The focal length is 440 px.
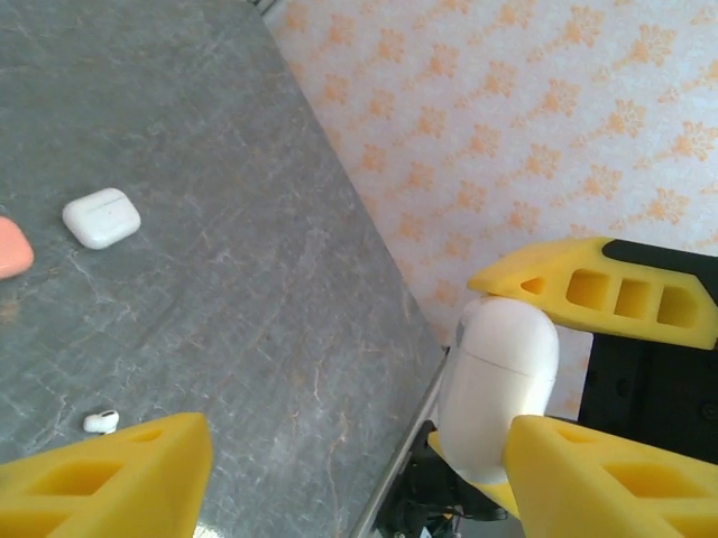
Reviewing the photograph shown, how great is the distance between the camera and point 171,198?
458 mm

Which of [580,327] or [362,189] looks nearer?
[580,327]

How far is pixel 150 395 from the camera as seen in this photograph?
36.7cm

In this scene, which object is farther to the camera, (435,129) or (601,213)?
(435,129)

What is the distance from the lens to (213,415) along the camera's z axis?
1.329ft

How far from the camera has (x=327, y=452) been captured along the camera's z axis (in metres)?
0.495

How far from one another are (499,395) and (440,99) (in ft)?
2.320

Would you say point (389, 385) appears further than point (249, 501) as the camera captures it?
Yes

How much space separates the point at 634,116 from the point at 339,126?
0.468 meters

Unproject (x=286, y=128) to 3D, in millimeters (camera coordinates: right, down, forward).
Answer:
(-103, -218, 678)

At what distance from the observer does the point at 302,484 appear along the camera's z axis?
17.80 inches

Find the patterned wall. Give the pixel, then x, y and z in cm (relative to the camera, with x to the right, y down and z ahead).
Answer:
(539, 135), at (28.6, -20.8, 67.7)

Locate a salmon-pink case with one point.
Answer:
(9, 246)

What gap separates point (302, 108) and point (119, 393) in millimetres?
546

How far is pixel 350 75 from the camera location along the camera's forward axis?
772mm

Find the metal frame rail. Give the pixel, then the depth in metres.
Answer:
(404, 448), 0.608 metres

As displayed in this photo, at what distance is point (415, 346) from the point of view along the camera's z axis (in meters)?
0.738

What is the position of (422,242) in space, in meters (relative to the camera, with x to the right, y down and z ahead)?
(0.127, -0.051, 0.818)

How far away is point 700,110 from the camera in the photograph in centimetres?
58.7

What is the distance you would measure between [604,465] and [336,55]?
815 millimetres
